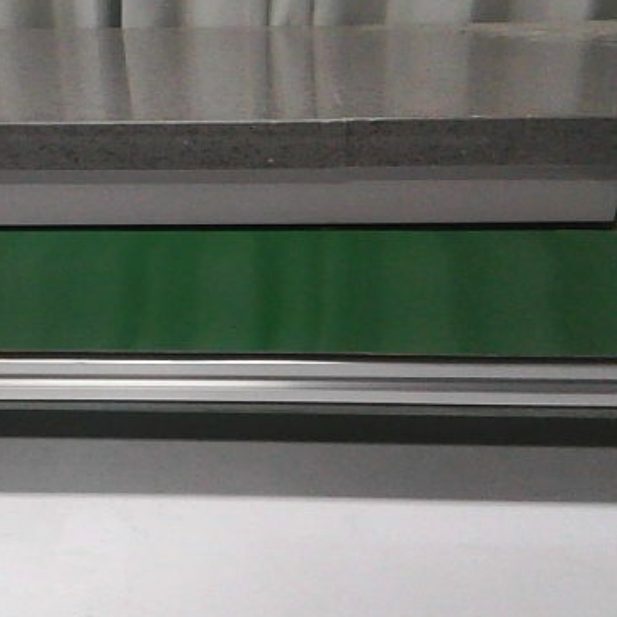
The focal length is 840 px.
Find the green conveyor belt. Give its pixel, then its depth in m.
(612, 291), 0.404 m
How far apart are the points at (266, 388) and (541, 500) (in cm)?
13.2
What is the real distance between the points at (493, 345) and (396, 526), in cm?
8.7
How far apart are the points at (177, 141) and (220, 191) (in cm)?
5.9
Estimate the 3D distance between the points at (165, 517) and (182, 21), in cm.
104.2
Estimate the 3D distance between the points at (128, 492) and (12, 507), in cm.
5.2
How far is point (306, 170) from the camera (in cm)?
67.3
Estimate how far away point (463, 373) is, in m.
0.356
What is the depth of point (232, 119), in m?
0.646
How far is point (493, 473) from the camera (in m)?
0.389
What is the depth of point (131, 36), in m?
1.233
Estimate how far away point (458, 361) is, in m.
0.352
